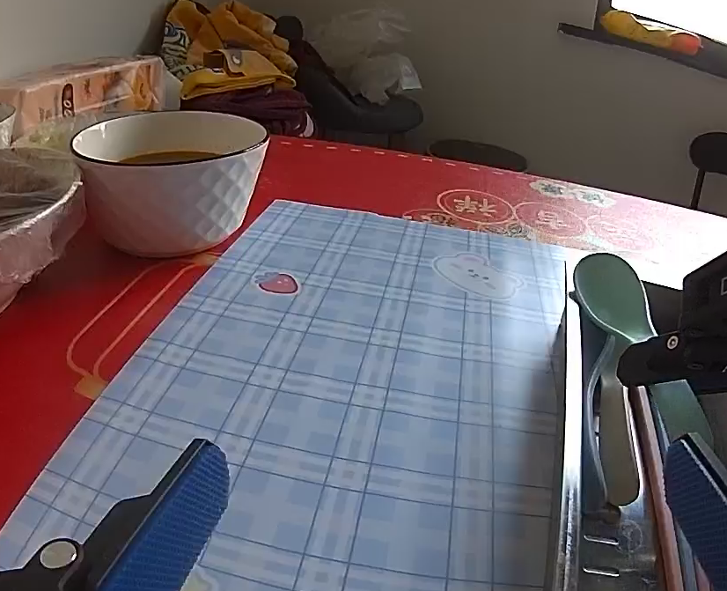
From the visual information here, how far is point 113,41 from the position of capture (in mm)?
746

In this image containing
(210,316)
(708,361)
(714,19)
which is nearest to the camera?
(708,361)

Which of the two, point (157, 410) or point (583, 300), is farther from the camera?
point (583, 300)

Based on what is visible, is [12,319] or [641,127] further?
[641,127]

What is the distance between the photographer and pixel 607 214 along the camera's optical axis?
0.52 meters

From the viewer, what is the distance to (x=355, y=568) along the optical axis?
0.17 metres

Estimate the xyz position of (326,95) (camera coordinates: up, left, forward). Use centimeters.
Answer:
(37.0, 7.7, 96.3)

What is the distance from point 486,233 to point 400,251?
90 millimetres

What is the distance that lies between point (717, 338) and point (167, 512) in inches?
6.32

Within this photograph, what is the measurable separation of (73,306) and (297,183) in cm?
26.2

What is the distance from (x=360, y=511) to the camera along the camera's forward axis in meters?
0.20

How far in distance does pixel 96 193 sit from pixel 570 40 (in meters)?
1.17

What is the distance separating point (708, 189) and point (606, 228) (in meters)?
0.95

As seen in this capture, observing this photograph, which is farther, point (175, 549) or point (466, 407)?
point (466, 407)

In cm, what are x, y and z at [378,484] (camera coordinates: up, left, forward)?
(-7.5, -0.5, 20.8)

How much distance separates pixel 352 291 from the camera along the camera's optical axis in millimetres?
337

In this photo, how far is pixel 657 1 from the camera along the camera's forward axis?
1124 mm

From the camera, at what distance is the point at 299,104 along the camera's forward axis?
814 mm

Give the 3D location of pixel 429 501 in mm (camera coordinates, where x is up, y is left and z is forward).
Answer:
(-81, -24, 201)

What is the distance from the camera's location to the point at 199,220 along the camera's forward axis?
1.116ft

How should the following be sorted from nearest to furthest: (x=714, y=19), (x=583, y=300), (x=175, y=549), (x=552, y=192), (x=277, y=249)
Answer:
(x=175, y=549)
(x=583, y=300)
(x=277, y=249)
(x=552, y=192)
(x=714, y=19)

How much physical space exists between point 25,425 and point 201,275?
0.16 meters

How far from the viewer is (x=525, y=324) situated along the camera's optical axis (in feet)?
1.05
